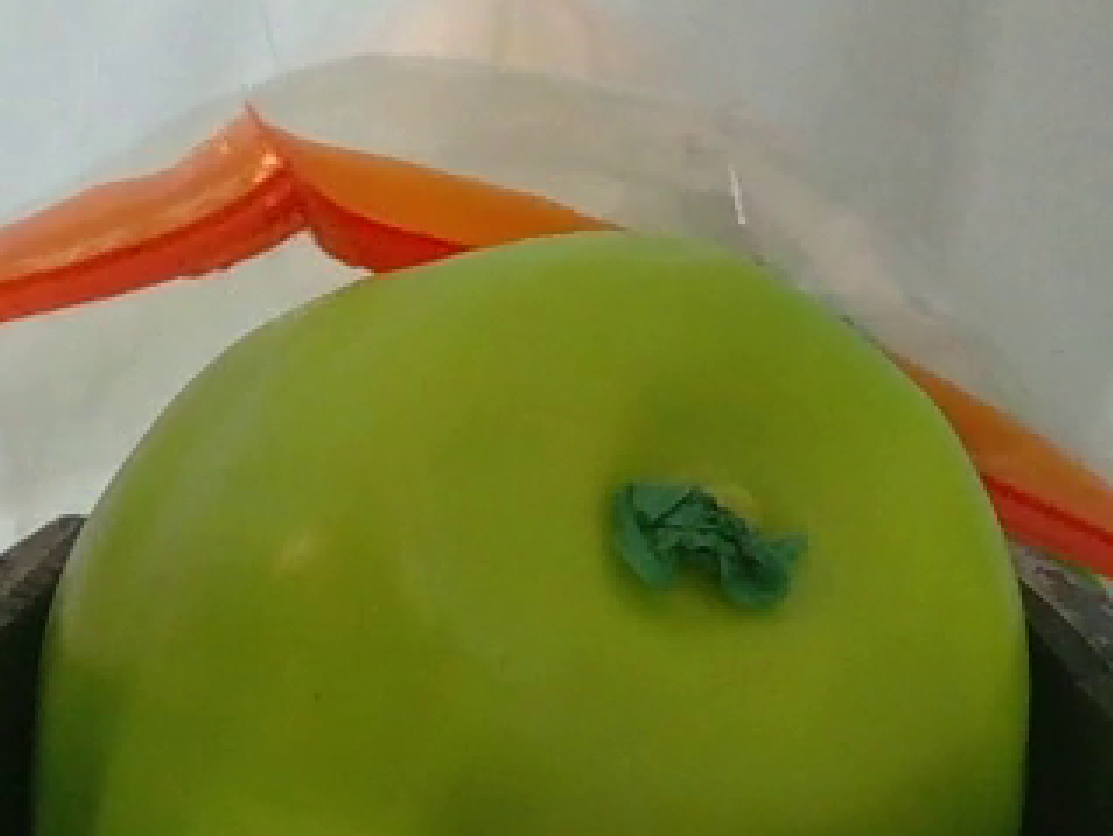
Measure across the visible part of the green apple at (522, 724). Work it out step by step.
Real size ~ 6.9 cm
Edges: (40, 724), (1027, 724)
Apparent size = 1027 - 40 = 987 px
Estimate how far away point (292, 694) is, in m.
0.091
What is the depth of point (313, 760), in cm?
9.0
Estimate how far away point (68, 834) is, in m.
0.102
